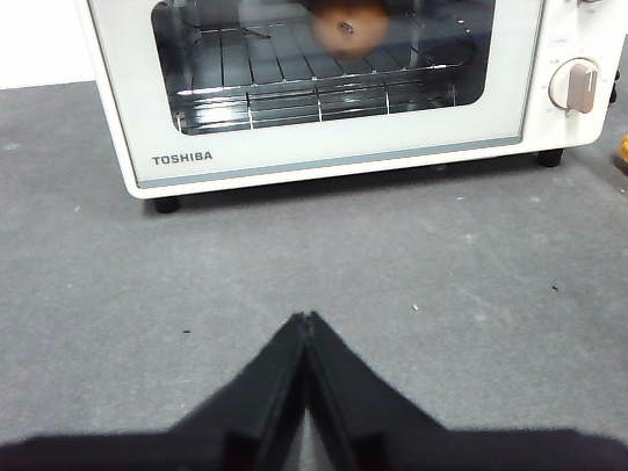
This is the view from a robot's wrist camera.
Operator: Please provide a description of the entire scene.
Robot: A white Toshiba toaster oven stands on a dark grey surface, with its wire rack visible through the glass door and a control knob on its right side. The surface in front of it is largely empty apart from a few small specks, and part of a yellow-orange object appears at the right edge. The dark, blurred tips of a gripper extend into view from the bottom.
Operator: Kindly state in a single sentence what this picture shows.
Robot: The picture shows the lower part of a white toaster oven on a grey surface, with a dark gripper in the foreground.
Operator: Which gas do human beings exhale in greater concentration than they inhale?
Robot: Human beings exhale carbon dioxide in greater concentration than they inhale it.
Operator: From the viewpoint of this shot, is the point at column 525, row 70 under 70 cm away?
Robot: yes
Operator: Need to know if the point at column 109, row 175 is further from the camera than the spot at column 40, row 270.
Robot: yes
Operator: Range to the point at column 514, row 128, in cm? Number only.
Robot: 39.9
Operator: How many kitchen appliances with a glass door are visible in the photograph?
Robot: One appliance.
